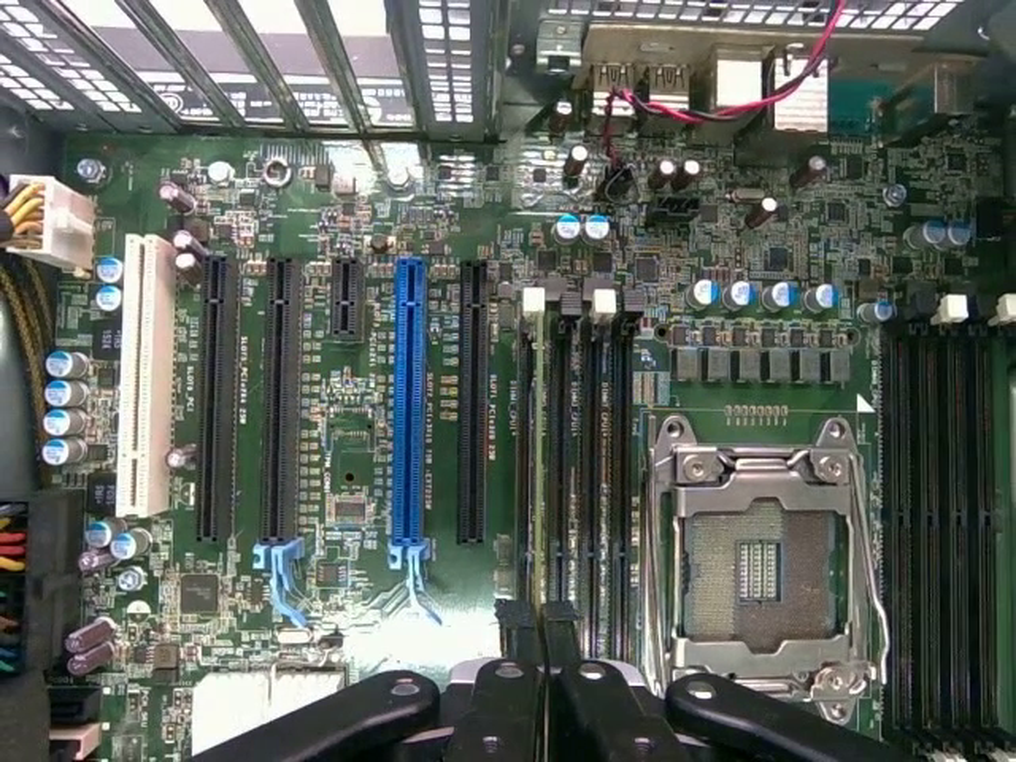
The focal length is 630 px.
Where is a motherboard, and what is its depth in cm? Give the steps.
Position in the image: (400, 400)
Endpoints: (68, 449), (884, 435)
Span in the image = √((884 - 68)² + (449 - 435)²) = 816 px
Actual span ≈ 27.0 cm
Distance from the camera = focal length · actual span / span in the image = 630 · 27.0 / 816 = 20.8 cm
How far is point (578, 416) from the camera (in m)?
0.21
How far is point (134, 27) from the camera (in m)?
0.15
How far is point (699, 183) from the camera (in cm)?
21.4
